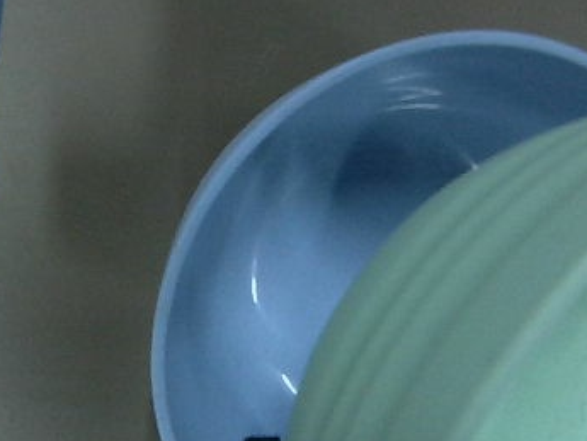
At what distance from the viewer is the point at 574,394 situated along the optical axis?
0.588ft

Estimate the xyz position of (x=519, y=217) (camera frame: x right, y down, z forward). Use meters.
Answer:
(0.031, -0.001, 0.111)

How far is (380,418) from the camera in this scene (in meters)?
0.109

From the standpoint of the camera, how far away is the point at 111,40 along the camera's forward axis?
0.762ft

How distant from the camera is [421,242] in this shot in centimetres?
12.5

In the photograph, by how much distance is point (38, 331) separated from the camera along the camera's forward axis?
253 mm

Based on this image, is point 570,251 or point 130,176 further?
point 130,176

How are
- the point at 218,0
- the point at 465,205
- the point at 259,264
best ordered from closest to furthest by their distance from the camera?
the point at 465,205 < the point at 218,0 < the point at 259,264

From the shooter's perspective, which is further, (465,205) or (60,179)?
(60,179)

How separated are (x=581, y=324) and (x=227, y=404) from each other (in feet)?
0.399

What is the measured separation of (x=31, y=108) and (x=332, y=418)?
15.4 cm

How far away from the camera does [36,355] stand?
0.255 meters

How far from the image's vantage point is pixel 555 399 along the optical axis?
17.9 cm

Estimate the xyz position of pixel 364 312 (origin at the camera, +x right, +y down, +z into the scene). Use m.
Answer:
(0.011, 0.014, 0.125)

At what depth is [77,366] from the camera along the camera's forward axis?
10.24 inches

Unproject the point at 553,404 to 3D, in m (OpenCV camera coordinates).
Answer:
(0.057, 0.040, 0.179)

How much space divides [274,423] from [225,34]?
4.99 inches

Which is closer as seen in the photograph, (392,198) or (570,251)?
(570,251)

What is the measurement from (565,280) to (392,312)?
29 millimetres

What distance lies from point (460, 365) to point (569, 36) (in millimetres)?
205

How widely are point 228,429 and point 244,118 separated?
98 mm

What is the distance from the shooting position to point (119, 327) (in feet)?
0.853

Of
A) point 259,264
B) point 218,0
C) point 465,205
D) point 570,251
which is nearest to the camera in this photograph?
point 570,251
